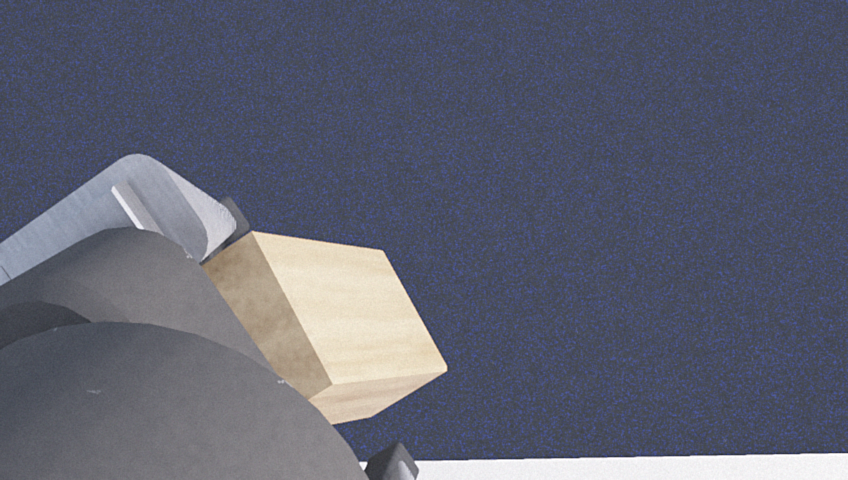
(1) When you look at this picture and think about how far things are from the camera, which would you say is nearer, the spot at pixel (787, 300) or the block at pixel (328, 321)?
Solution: block at pixel (328, 321)
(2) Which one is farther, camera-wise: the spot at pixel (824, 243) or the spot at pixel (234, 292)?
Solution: spot at pixel (824, 243)
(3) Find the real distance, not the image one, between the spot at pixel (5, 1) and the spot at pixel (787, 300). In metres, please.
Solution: 1.30
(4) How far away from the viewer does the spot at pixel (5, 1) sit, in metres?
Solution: 2.10
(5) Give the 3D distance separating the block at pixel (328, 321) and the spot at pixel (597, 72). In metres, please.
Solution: 1.80
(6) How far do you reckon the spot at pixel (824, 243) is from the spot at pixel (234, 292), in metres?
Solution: 1.66
